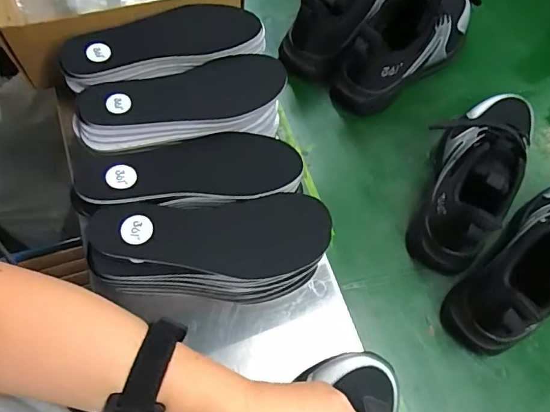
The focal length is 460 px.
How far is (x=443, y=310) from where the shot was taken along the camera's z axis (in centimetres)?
50.8

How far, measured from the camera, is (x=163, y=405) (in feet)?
0.963

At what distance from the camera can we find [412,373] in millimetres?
476

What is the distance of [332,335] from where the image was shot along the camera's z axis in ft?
1.532

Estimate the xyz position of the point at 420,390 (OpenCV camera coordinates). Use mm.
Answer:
(146, 186, 467)

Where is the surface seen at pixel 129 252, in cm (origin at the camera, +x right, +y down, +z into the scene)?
(-12.5, 4.1, 40.0)

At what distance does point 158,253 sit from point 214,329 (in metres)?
0.105

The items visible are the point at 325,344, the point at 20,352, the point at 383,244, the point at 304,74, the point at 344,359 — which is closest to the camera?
the point at 20,352

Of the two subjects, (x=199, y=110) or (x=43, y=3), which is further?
(x=43, y=3)

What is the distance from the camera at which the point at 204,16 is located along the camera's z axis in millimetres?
495

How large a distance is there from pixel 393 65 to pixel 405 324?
0.984 ft

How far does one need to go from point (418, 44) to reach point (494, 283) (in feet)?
0.957

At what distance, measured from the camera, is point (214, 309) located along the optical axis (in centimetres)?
45.5

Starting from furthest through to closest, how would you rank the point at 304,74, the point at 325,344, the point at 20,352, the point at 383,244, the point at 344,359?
1. the point at 304,74
2. the point at 383,244
3. the point at 325,344
4. the point at 344,359
5. the point at 20,352

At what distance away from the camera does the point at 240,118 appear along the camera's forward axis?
0.459m

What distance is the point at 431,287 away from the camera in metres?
0.521

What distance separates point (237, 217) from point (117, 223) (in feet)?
0.348

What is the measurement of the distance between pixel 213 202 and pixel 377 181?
22.3 centimetres

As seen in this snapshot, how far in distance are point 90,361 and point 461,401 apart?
365 millimetres

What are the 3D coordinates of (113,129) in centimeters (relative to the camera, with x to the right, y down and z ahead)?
(-15.3, -7.3, 43.8)

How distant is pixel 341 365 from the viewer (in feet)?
1.343
